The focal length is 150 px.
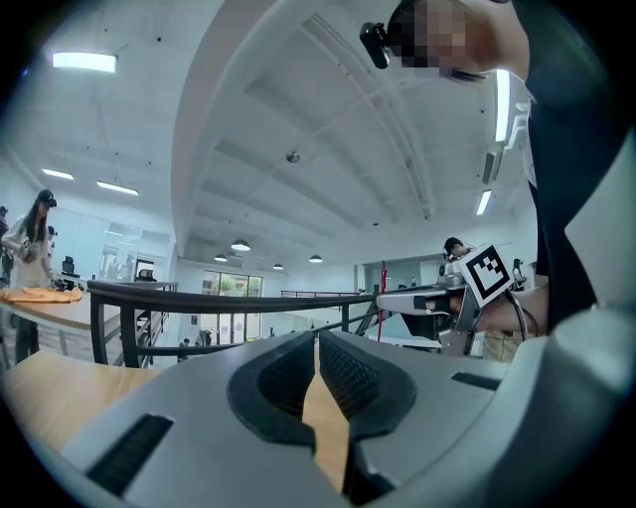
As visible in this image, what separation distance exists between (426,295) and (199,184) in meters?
4.919

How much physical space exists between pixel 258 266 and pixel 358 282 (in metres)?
4.885

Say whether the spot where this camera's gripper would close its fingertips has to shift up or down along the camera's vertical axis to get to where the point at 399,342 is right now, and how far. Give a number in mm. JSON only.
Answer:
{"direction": "down", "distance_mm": 536}

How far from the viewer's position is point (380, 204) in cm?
436.4

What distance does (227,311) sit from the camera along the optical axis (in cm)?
62.9

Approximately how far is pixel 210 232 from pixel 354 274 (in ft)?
21.562

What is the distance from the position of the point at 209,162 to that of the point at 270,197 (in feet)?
6.523

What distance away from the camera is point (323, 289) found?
276.07 inches

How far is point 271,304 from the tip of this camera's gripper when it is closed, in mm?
792

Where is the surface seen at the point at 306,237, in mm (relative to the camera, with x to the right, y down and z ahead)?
(-557, -885, 7197)

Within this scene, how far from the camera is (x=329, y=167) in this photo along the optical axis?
10.433 ft

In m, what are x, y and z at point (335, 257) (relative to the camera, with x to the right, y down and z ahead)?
(0.801, 0.078, 6.879)

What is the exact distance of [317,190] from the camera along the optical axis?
4.065 m

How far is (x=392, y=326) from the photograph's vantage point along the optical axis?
124.9 cm

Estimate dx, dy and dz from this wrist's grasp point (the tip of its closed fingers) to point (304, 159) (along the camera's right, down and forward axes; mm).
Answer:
(-303, -2181, 2841)

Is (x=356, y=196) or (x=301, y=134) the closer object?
(x=301, y=134)

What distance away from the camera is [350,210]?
5078 millimetres

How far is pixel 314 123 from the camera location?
6.933 ft

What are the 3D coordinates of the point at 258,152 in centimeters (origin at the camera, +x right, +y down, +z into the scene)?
(-125.9, -221.3, 270.0)

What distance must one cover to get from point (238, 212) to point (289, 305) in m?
4.928

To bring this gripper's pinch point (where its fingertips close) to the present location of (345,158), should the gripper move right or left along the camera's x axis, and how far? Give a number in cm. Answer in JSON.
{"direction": "right", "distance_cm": 58.1}

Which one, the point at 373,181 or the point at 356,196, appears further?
the point at 356,196

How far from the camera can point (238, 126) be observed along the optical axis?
2.043 m

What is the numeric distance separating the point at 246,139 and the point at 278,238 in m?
4.777

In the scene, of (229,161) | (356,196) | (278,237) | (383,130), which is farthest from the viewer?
(278,237)

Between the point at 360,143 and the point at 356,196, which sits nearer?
the point at 360,143

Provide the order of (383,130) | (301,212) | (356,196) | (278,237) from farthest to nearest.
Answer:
1. (278,237)
2. (301,212)
3. (356,196)
4. (383,130)
